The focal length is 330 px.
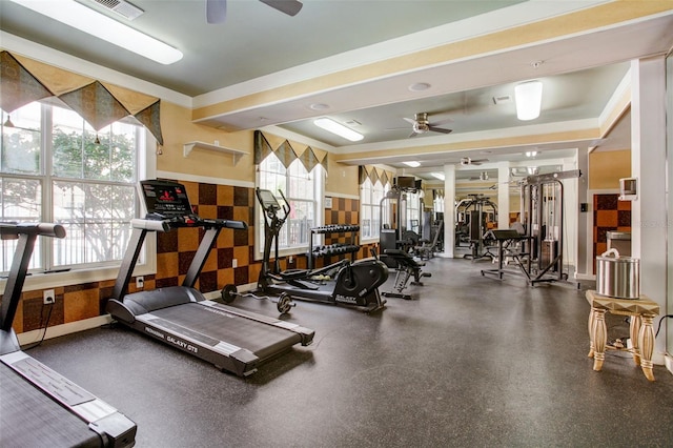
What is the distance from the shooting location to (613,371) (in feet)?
8.52

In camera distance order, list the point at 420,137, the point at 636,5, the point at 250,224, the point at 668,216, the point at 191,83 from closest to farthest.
the point at 636,5 → the point at 668,216 → the point at 191,83 → the point at 250,224 → the point at 420,137

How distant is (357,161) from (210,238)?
435 cm

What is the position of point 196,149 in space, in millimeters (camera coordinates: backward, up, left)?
(-4527, 1005, 1904)

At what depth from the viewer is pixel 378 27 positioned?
285 centimetres

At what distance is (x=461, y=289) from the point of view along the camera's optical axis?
5.54m

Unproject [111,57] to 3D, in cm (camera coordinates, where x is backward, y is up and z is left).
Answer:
(-339, 169, 228)

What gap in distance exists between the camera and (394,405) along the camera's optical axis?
2107 mm

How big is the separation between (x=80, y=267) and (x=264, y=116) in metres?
2.65

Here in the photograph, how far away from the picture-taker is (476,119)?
5414mm

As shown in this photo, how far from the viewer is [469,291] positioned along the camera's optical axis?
17.7ft

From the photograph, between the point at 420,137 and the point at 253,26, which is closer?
the point at 253,26

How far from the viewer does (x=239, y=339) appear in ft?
9.38

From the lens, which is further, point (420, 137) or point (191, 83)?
point (420, 137)

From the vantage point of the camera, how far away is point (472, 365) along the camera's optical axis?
2693 millimetres

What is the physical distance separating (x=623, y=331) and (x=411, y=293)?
2.50m

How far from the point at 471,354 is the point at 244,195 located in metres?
3.84

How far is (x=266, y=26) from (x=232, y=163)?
250cm

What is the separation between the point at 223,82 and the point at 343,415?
12.3 feet

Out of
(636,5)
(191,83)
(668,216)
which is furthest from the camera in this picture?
(191,83)

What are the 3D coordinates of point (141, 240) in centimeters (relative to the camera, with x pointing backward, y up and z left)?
(-334, -16, 195)

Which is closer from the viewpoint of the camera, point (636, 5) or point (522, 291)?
point (636, 5)

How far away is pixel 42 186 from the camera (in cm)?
323
